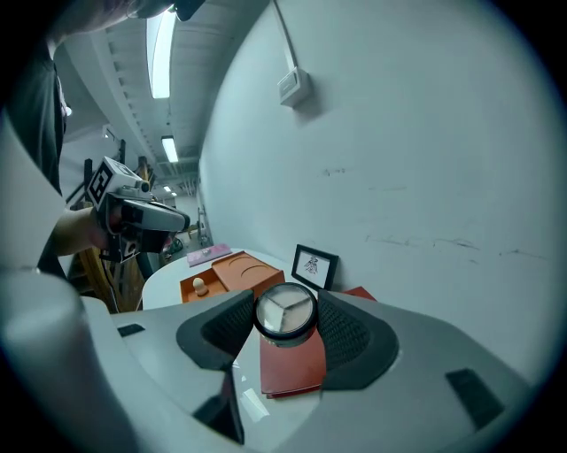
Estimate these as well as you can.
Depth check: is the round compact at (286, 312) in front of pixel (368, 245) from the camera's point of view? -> yes
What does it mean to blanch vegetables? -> Boil them briefly, then cool them in ice water
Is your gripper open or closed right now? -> My gripper is closed around a round object, with a finger on each side of it.
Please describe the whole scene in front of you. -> I'm holding a round, dark-rimmed object over a white table beside a pale wall with a few scuff marks. On the table are a small framed picture, an orange-brown box and a reddish-brown flat item. To the left, someone is holding another gripper device with a black-and-white marker on it, and long ceiling lights run into the background.
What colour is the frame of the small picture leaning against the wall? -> Black
